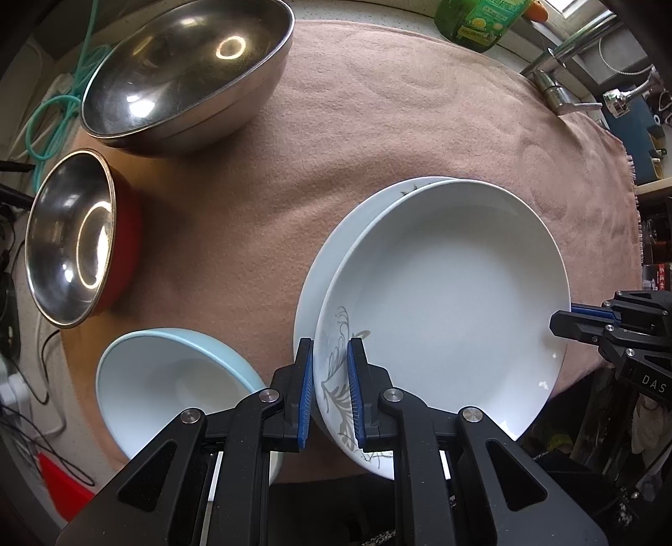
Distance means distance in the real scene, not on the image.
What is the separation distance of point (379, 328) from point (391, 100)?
0.576ft

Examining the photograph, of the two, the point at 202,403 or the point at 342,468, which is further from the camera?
the point at 342,468

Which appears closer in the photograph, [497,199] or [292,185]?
[497,199]

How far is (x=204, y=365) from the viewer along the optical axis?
13.9 cm

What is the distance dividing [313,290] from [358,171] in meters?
0.088

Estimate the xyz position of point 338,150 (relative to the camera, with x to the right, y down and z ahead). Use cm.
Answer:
(0.5, -8.7, 16.0)

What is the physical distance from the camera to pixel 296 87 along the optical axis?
0.522 feet

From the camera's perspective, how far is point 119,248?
0.101 metres

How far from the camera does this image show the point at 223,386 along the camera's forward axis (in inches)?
5.57

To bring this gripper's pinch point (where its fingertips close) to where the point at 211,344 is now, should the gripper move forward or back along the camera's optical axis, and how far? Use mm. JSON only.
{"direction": "back", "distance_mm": 22}

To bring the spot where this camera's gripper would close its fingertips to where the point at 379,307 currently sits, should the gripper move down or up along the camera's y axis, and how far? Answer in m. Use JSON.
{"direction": "up", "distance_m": 0.019}

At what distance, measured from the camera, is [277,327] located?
0.157m

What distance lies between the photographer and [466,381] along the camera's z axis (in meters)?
0.147

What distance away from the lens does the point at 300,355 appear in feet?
0.339

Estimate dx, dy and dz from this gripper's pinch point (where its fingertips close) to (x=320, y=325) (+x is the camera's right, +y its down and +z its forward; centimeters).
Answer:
(-0.4, -1.5, -2.4)

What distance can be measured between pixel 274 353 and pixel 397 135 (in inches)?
6.92

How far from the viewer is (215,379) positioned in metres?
0.141

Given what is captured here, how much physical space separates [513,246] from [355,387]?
0.137 metres

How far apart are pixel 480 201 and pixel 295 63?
0.599 ft

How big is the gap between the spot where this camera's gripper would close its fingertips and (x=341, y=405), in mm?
31

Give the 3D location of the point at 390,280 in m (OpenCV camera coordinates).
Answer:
(0.032, 0.001, 0.135)

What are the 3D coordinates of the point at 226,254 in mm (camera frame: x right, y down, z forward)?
(-66, -15, 153)

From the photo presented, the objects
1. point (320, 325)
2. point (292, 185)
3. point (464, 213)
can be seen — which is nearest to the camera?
point (320, 325)

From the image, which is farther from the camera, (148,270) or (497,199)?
(148,270)

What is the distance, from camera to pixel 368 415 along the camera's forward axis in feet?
0.233

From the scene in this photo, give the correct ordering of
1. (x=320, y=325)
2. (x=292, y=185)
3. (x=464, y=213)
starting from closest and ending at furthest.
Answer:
(x=320, y=325), (x=464, y=213), (x=292, y=185)

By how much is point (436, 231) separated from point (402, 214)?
0.105ft
